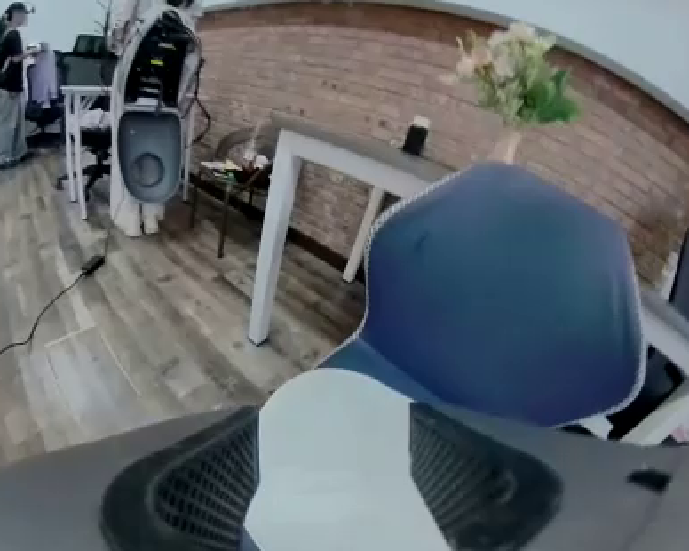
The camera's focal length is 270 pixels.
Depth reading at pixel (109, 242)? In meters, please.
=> 1.11
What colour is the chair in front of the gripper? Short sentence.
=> The chair is dark blue with a pale edge trim.
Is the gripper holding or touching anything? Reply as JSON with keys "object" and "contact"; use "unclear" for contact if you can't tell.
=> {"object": "smooth pale item with a rounded top, between the jaws", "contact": "unclear"}
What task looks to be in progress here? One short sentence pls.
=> The gripper seems to be working at a chair by a table, but the exact task isn't clear.
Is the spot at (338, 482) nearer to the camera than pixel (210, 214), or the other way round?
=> spot at (338, 482)
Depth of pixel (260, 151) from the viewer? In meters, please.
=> 1.41
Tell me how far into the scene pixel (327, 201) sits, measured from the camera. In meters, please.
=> 1.48
